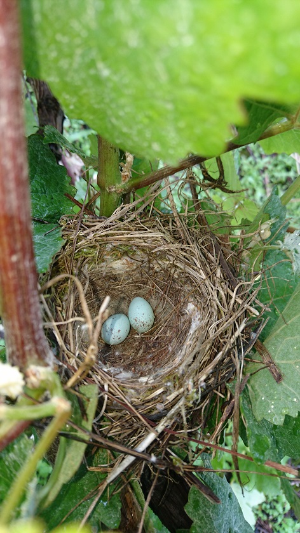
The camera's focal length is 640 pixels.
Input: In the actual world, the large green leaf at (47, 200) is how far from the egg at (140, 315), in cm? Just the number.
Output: 9.8
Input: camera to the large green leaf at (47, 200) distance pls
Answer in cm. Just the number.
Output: 33.9
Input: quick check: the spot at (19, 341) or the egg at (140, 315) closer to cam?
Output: spot at (19, 341)
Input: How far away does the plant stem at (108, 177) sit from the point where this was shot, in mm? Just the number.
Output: 320
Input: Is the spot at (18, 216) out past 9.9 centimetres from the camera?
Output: yes
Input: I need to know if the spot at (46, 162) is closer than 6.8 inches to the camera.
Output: no
